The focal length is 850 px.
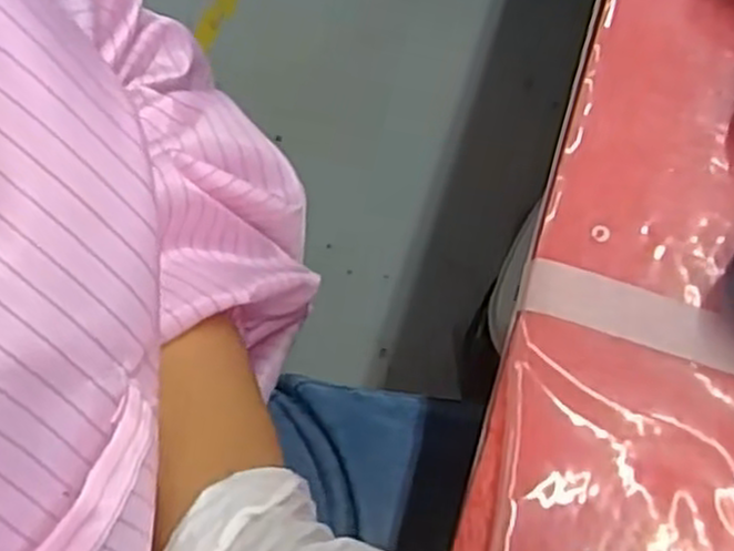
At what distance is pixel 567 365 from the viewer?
10.78 inches

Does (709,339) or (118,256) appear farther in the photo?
(709,339)

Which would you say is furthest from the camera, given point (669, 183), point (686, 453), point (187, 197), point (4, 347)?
point (669, 183)

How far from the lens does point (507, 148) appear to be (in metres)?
1.217

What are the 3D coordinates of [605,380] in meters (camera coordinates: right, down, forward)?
(0.076, 0.034, 0.269)

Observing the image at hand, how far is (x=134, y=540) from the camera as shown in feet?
0.548

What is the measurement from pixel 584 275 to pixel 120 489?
17.7 centimetres

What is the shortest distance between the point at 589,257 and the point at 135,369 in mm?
176

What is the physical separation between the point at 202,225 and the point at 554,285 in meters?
0.120

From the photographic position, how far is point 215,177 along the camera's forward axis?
0.245 meters

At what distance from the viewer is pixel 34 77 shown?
14.5cm

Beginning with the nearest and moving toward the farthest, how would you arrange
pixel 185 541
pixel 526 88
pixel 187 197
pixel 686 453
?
pixel 185 541, pixel 187 197, pixel 686 453, pixel 526 88

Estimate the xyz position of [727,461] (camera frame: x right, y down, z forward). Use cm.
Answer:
(11.0, 5.7, 25.5)

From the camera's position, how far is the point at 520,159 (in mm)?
1203

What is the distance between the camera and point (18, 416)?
14.9 centimetres

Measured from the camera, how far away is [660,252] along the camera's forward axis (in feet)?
0.931

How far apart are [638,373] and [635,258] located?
41mm

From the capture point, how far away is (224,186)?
0.812ft

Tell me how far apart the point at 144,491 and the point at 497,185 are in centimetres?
108.2

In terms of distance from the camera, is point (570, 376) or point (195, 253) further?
point (570, 376)

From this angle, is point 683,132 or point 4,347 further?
point 683,132

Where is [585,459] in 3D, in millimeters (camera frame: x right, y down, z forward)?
(67, 56, 259)

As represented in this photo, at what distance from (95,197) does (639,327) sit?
0.186 m
